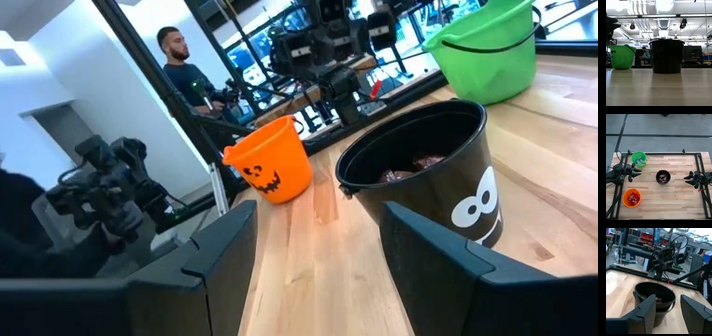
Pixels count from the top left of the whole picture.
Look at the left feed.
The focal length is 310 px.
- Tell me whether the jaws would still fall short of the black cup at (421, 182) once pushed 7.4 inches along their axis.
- No
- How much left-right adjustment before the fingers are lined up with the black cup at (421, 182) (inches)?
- Close to 3.3 inches right.
